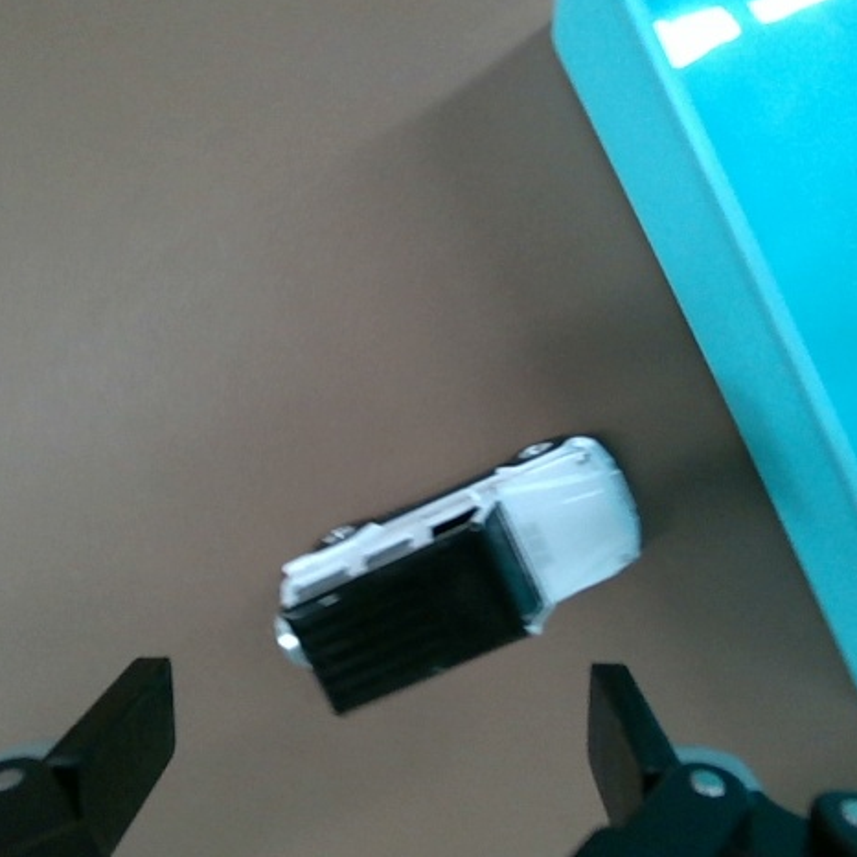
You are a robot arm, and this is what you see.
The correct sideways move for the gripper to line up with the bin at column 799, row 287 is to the right.
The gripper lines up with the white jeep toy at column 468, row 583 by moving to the right.
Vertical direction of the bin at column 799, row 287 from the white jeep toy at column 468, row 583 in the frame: up
